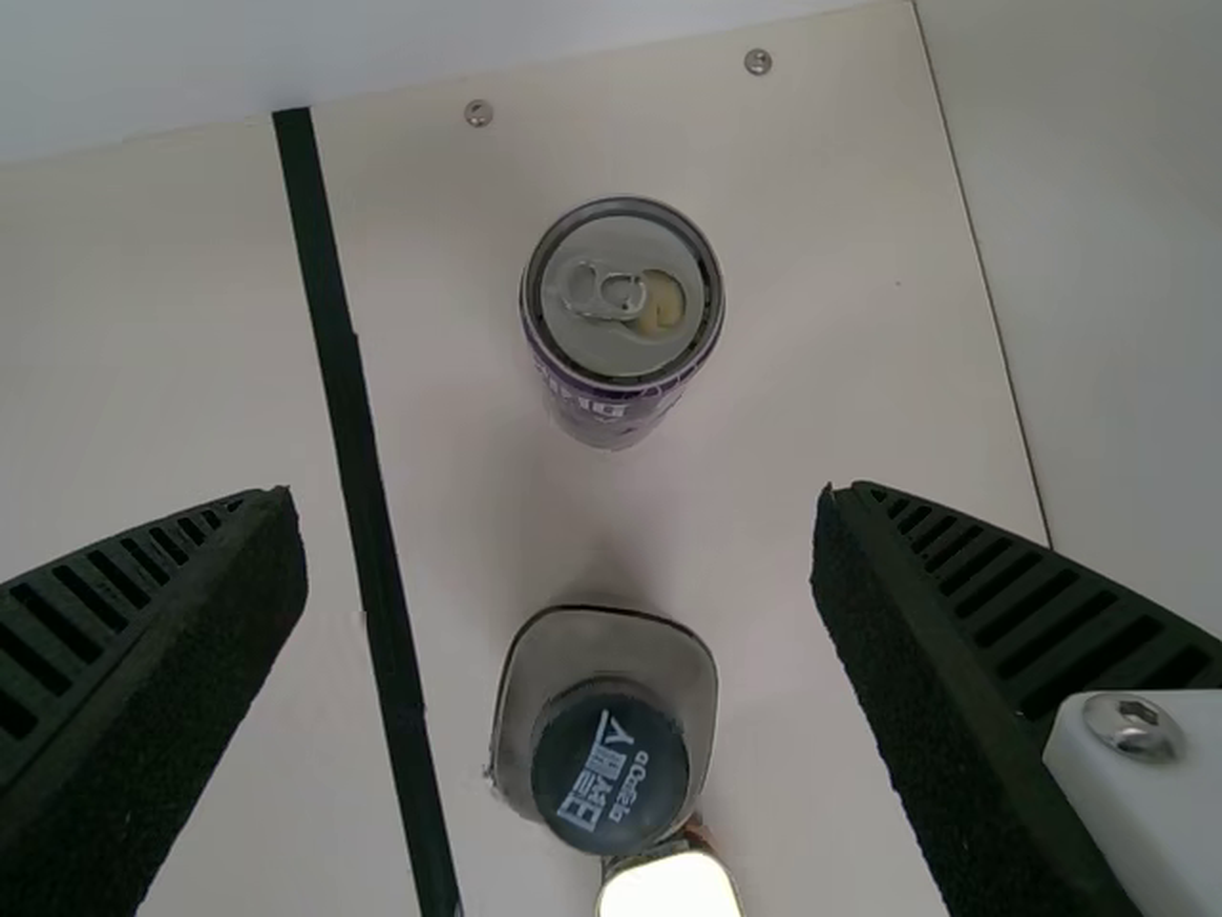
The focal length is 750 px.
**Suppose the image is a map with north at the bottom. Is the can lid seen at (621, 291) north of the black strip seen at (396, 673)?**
no

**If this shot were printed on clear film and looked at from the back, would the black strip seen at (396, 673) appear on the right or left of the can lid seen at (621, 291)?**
right

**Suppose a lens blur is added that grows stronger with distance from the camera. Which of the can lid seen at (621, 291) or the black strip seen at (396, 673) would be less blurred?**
the can lid

